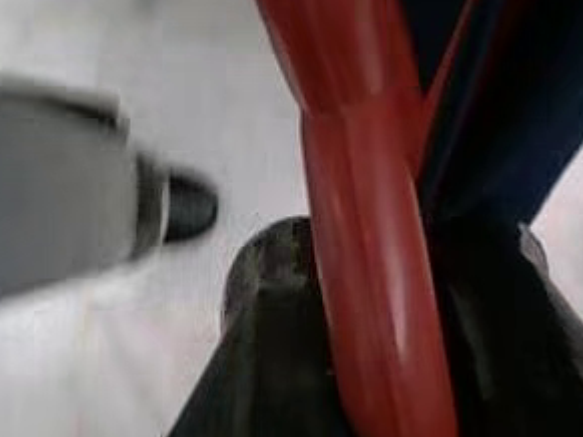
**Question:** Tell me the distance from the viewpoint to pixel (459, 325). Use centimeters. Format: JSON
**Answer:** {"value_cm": 6.7}

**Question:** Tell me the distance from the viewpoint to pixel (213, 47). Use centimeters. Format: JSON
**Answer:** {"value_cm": 68.5}

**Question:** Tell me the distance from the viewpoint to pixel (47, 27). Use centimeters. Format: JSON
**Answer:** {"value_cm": 67.2}

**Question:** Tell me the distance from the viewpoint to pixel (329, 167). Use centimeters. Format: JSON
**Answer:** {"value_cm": 6.1}

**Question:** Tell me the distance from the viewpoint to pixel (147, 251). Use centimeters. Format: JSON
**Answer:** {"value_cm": 36.9}

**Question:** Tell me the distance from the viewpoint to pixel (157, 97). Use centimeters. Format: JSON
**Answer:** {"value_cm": 67.8}

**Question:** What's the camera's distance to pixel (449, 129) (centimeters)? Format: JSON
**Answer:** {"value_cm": 7.2}

